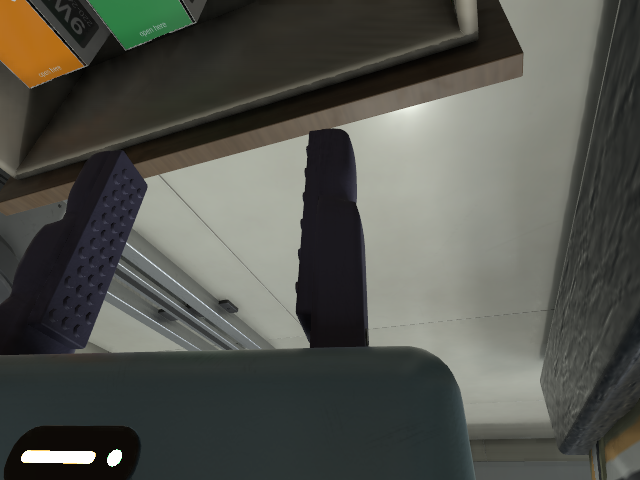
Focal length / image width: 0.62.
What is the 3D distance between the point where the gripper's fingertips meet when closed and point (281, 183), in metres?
0.602

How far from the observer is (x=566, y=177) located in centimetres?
67.0

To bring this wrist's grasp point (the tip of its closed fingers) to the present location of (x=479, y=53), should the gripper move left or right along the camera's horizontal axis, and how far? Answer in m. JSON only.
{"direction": "right", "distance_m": 0.097}

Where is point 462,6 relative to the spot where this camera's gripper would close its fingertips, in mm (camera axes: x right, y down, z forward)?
(83, -107, 112)

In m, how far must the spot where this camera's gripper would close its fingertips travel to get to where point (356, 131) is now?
0.518

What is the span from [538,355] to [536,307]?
0.366 metres

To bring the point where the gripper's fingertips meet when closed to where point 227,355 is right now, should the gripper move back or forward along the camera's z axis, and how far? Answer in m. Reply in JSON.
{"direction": "back", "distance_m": 0.054}

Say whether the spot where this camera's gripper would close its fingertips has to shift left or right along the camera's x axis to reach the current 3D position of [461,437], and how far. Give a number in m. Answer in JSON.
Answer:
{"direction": "right", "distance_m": 0.021}

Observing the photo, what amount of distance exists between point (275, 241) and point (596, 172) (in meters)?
0.569

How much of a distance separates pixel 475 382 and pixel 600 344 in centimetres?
102.0

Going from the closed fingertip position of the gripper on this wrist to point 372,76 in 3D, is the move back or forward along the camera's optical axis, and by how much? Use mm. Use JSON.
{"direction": "forward", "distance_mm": 147}

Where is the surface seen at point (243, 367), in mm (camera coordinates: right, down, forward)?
(-11, 19, 59)

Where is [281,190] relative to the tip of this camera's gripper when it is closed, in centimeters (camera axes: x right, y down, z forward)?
(-6.7, -6.4, 60.8)

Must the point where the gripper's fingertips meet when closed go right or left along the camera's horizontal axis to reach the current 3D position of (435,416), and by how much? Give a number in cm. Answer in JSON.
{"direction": "right", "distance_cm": 1.7}

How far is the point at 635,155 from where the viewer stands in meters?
0.413

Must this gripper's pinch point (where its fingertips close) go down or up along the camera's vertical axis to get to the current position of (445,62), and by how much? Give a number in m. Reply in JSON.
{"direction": "up", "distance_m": 0.083}

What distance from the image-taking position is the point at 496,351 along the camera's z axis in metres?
1.297

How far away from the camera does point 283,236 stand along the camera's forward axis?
83.8cm

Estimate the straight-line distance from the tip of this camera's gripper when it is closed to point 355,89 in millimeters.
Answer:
165

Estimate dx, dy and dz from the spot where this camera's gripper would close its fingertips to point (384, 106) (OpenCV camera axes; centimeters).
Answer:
(4.4, -6.0, 14.1)
